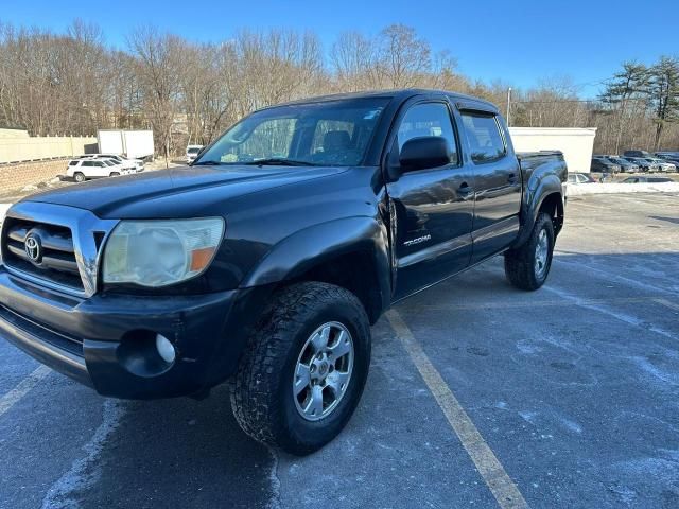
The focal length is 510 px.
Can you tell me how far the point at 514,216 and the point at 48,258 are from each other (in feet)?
12.6

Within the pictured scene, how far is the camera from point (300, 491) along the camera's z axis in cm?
239

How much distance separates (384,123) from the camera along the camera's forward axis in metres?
3.24

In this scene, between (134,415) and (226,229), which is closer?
(226,229)

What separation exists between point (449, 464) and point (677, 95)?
83.5 m

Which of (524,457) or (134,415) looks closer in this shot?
(524,457)

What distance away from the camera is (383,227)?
298 centimetres

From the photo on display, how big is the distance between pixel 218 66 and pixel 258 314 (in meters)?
62.7

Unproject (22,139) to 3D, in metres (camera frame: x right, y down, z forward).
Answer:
(-26.66, -9.69, 43.22)

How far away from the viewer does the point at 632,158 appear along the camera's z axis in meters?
52.0

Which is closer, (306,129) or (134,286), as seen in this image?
(134,286)

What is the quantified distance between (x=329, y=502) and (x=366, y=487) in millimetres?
197

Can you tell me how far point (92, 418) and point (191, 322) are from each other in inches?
59.3

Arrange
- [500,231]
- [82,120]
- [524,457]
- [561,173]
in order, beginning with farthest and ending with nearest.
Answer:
[82,120], [561,173], [500,231], [524,457]

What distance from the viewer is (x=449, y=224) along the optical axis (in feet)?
12.1

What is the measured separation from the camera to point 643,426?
2.90 metres

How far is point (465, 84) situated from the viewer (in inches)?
2297

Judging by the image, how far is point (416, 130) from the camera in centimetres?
355

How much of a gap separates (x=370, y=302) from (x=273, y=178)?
0.96 metres

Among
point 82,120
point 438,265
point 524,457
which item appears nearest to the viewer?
point 524,457

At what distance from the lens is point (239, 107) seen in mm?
56656

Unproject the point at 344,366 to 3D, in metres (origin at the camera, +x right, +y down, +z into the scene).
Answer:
(0.03, 0.61, 2.82)

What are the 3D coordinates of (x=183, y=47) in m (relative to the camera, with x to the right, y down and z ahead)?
(-18.74, -24.84, 61.50)
